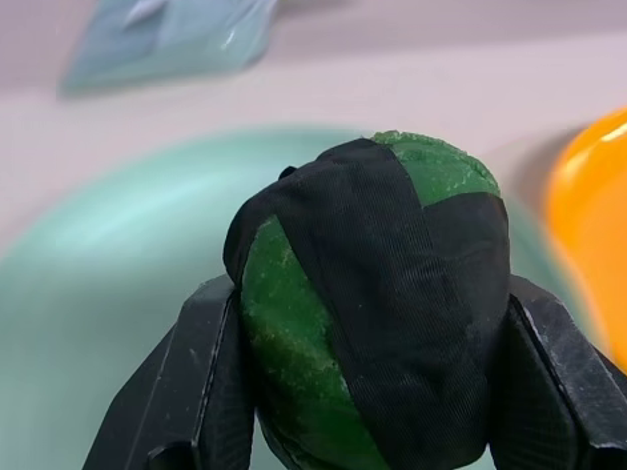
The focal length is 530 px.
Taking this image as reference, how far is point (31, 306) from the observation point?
18.4 centimetres

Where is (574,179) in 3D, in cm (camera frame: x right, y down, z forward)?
(11.2, -2.4, 22.3)

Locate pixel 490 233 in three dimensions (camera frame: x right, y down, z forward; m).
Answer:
(0.026, 0.000, 0.076)

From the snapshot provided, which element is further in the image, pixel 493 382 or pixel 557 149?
pixel 557 149

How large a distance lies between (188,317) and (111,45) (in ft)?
1.01

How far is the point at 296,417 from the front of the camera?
7.6cm

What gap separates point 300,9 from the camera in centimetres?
36.8

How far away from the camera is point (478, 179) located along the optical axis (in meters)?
0.08

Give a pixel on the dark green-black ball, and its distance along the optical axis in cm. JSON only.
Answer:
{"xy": [372, 308], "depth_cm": 7.0}

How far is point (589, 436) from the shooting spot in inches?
2.36

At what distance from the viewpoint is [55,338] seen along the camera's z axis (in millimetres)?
178

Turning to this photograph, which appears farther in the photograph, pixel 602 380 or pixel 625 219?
pixel 625 219

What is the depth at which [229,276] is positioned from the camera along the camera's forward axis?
0.285 ft

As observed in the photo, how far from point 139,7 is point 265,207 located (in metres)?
0.34

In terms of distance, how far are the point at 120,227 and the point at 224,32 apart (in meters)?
0.16

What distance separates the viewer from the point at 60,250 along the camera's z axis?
202mm

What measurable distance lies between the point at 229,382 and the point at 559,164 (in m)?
0.20

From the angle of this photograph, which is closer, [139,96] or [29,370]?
[29,370]
